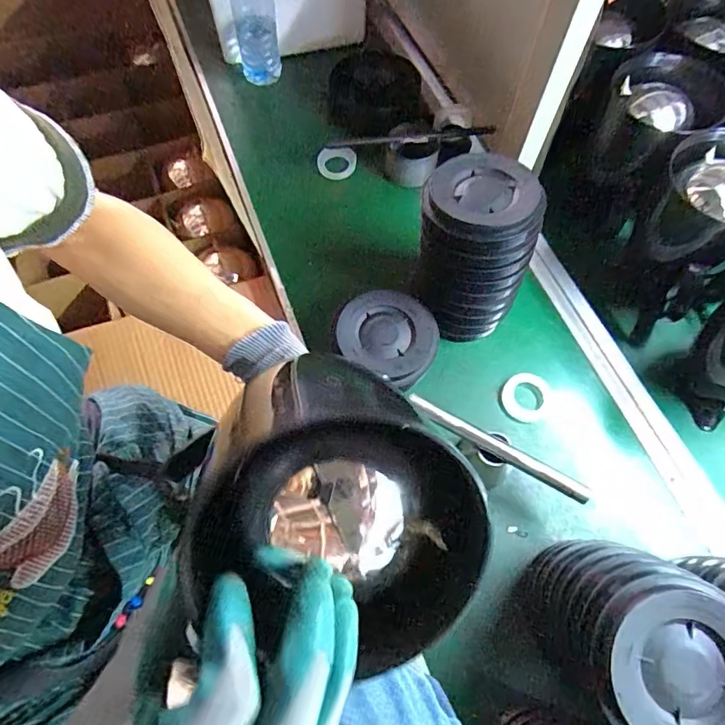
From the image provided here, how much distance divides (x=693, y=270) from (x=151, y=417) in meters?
0.624

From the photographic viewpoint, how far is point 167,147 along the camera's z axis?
0.831 metres

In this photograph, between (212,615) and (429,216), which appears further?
(429,216)

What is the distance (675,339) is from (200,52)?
0.883 m

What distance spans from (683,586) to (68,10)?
1.315 metres

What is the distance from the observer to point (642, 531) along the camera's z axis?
525mm

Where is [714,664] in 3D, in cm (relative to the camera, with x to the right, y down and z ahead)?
(24.7, 21.2, 34.2)

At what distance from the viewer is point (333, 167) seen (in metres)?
0.738

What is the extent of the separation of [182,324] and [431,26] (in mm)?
710

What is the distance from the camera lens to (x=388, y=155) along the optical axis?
0.698 metres

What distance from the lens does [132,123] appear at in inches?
33.21

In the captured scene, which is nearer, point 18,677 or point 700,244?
point 18,677

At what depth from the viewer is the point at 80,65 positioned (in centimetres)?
102.3

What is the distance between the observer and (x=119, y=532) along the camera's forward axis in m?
0.384

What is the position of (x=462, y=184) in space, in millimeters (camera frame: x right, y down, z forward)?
(103, -185, 506)

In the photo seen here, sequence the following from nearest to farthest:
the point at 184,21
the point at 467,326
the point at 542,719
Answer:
the point at 542,719 < the point at 467,326 < the point at 184,21

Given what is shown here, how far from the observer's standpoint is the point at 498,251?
1.573ft

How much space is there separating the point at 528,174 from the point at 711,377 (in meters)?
0.321

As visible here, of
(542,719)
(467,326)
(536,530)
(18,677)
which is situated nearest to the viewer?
(18,677)

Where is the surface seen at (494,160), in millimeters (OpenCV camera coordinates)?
(138, -212, 511)

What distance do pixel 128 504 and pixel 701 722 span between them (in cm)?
45.1

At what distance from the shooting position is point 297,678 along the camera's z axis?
186mm

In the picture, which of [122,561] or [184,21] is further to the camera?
[184,21]
